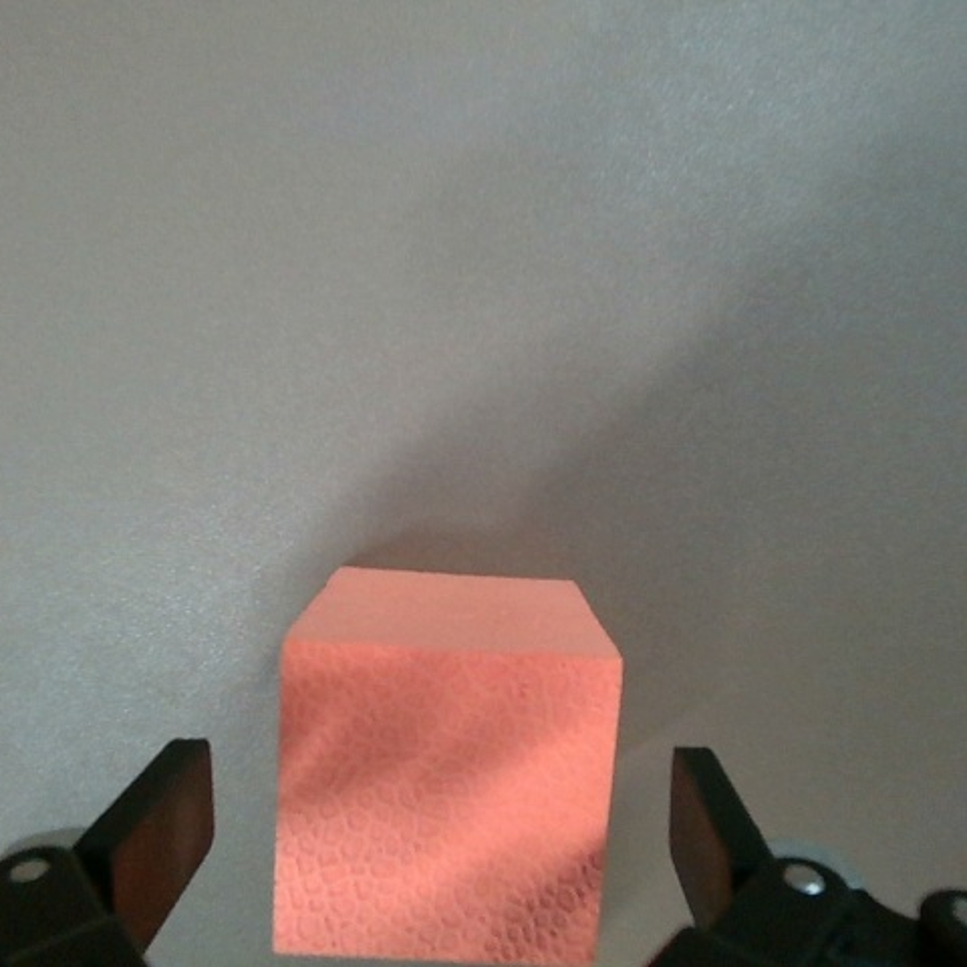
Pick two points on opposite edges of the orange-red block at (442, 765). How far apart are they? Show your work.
Real span ~ 5.9 cm
Edges: (280, 758), (612, 774)
Span in pixels = sqrt((612 - 280)**2 + (774 - 758)**2) = 332 px
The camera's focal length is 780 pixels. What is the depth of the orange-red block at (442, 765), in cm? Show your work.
Distance from the camera = focal length * real span / span in pixels = 780 * 5.9 / 332 = 13.9 cm
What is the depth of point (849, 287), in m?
0.188
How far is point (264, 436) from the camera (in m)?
0.191
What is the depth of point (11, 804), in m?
0.202
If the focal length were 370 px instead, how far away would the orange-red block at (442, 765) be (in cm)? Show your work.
Distance from the camera = focal length * real span / span in pixels = 370 * 5.9 / 332 = 6.6 cm
